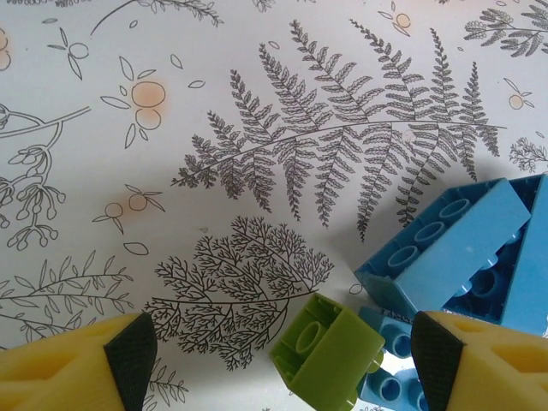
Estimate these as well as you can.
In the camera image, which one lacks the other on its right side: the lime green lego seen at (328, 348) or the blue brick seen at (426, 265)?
the blue brick
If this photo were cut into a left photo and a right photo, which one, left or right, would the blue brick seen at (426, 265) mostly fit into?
right
